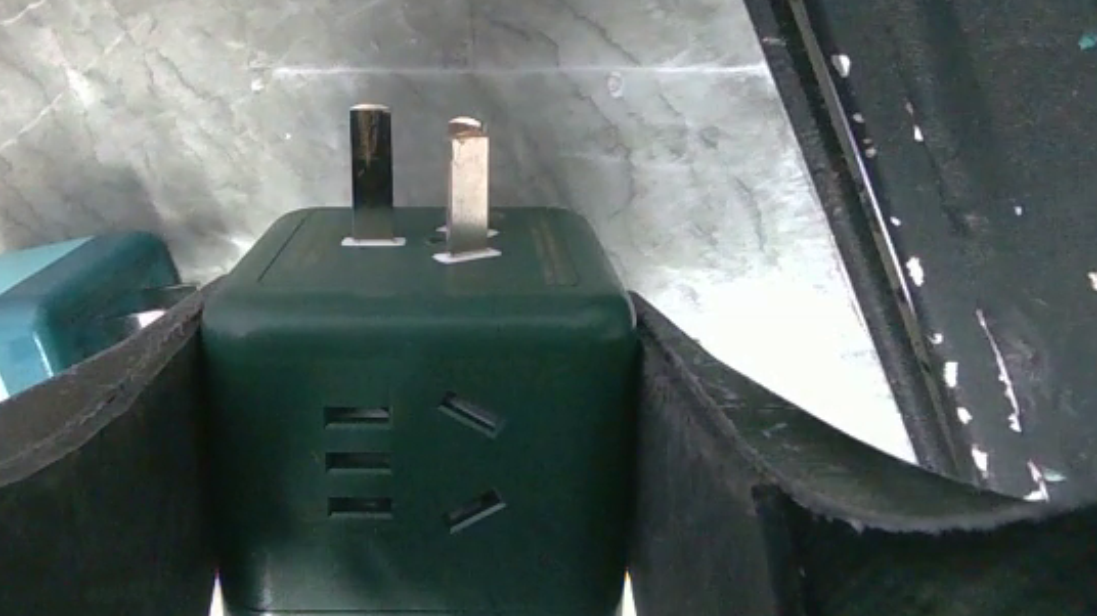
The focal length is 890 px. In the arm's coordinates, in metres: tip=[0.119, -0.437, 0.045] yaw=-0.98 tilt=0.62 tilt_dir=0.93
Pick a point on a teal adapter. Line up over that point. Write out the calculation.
Teal adapter: at (420, 340)
Where the gripper would land: (434, 301)
Gap right in the picture ≈ 0.010 m
Gap up in the picture ≈ 0.013 m (measured parallel to the ground, though from here the point appears below the landing spot)
Picture right, in the arm's axes = (cos(yaw), sin(yaw)) = (cos(-0.98), sin(-0.98)) = (0.557, -0.830)
Picture up, in the arm's axes = (-sin(yaw), cos(yaw)) = (0.830, 0.557)
Move = gap right × picture right + gap up × picture up = 0.010 × (0.557, -0.830) + 0.013 × (0.830, 0.557) = (0.016, -0.001) m
Target = tip + move = (0.119, -0.437) + (0.016, -0.001) = (0.135, -0.438) m
Length of the move = √(0.016² + (-0.001)²) = 0.016 m
Lined up before moving (within 0.02 m)? 0.016 < 0.02, so yes
